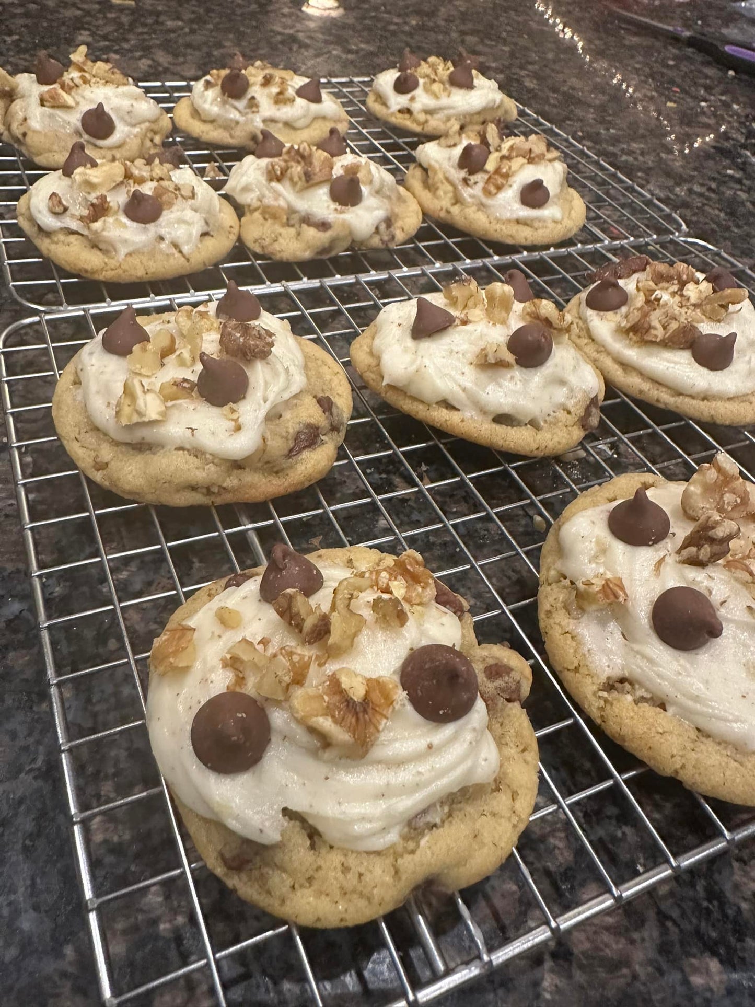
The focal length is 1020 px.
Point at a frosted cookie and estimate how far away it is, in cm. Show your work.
Location: (340, 734)
Edges: (165, 628), (515, 840)
Apparent size = √((515 - 165)² + (840 - 628)²) = 409 px
Real size ≈ 7.9 cm
Depth = focal length × real size / apparent size = 1020 × 7.9 / 409 = 19.7 cm
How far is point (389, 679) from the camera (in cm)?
19.9
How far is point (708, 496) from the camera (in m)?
0.25
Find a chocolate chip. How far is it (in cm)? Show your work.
Location: (439, 683)
Edges: (415, 650), (464, 716)
Apparent size = √((464 - 415)² + (716 - 650)²) = 82 px
Real size ≈ 1.6 cm
Depth = focal length × real size / apparent size = 1020 × 1.6 / 82 = 19.9 cm
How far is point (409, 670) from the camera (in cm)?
20.1
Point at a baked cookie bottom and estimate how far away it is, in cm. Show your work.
Location: (419, 849)
Edges: (237, 894), (534, 734)
Apparent size = √((534 - 237)² + (894 - 734)²) = 337 px
Real size ≈ 6.4 cm
Depth = focal length × real size / apparent size = 1020 × 6.4 / 337 = 19.4 cm
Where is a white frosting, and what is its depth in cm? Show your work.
Location: (298, 754)
Edges: (147, 712), (497, 754)
Apparent size = √((497 - 147)² + (754 - 712)²) = 353 px
Real size ≈ 6.8 cm
Depth = focal length × real size / apparent size = 1020 × 6.8 / 353 = 19.6 cm
